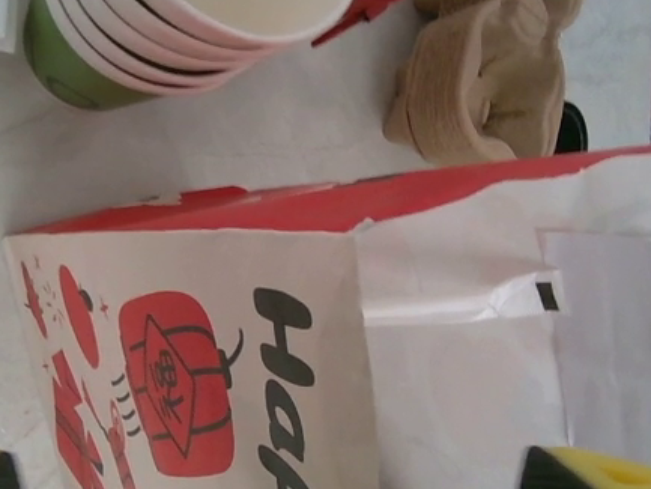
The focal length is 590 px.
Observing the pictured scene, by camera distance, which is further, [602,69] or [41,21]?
[602,69]

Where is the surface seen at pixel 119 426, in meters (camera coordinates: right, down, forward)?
(-0.067, 0.059, 0.185)

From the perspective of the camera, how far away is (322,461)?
98 mm

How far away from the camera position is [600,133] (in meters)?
0.64

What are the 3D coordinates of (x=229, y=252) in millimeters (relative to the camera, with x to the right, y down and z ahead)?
(-18, 1, 108)

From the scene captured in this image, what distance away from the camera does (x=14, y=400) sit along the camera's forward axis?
0.28 metres

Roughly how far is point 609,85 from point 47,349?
613 mm

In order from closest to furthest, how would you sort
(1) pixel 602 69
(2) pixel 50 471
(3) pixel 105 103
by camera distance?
(3) pixel 105 103
(2) pixel 50 471
(1) pixel 602 69

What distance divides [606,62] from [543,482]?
2.134 feet

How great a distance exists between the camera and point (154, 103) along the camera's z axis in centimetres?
33.2

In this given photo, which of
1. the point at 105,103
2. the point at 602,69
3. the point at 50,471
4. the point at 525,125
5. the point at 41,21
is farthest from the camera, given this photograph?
the point at 602,69

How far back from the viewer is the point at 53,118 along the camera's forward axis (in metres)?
0.30

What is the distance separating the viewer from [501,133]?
43.5 centimetres

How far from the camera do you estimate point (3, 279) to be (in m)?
0.28

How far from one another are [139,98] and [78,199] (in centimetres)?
8.0

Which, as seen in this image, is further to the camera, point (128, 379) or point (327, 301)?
point (128, 379)

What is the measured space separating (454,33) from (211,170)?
175 millimetres

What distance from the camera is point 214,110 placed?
356 mm

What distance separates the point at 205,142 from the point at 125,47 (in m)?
0.16

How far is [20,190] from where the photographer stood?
0.29m

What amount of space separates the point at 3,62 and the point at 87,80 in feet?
0.26

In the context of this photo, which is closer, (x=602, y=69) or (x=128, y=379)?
(x=128, y=379)

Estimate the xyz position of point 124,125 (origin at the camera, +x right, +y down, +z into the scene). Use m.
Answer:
(-0.112, -0.066, 0.321)
